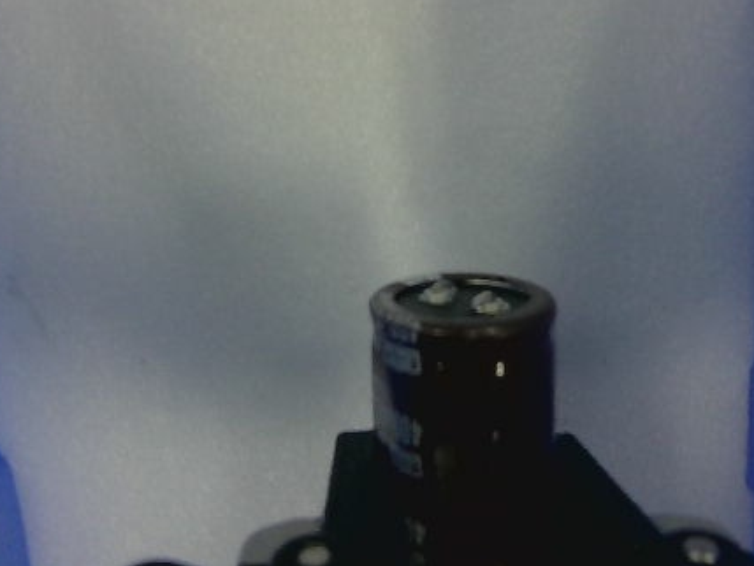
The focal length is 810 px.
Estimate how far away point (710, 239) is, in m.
0.20
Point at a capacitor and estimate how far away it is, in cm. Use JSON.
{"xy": [463, 389], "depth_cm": 12.3}
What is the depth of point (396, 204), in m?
0.19
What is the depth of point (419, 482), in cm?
12.5
